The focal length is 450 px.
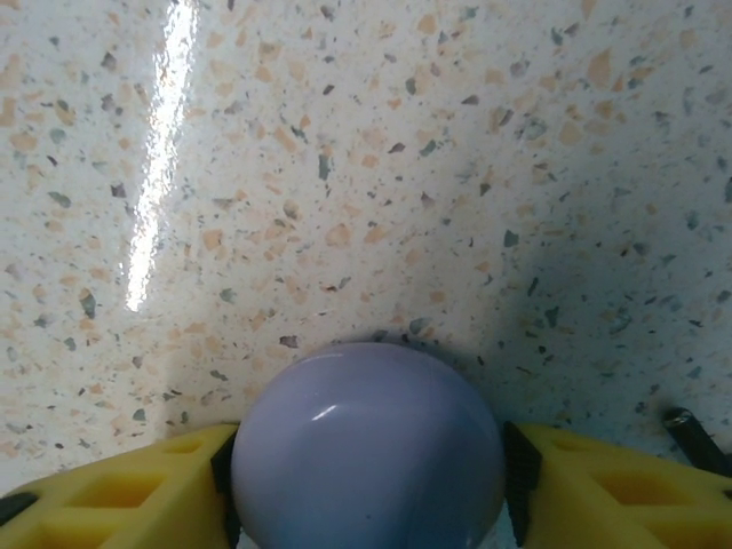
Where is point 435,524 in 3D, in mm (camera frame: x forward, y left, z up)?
(72, -11, -39)

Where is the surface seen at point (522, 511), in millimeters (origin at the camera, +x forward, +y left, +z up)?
(82, -28, -43)

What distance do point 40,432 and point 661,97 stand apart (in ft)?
0.432

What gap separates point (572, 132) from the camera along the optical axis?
0.074 m

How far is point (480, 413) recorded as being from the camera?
7.6 centimetres

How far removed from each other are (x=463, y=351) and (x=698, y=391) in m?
0.050

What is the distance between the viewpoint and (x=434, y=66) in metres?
0.071

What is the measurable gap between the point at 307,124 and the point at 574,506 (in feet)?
0.228

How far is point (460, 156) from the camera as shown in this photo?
2.95 inches

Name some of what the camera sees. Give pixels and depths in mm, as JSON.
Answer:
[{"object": "round lavender case", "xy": [366, 447], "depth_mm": 69}]

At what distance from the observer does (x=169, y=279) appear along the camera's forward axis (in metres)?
0.081

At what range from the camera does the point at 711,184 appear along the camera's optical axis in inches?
3.04

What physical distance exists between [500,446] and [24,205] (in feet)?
0.304

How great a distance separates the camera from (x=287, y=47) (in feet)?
0.227

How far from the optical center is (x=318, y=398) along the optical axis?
7.2 cm
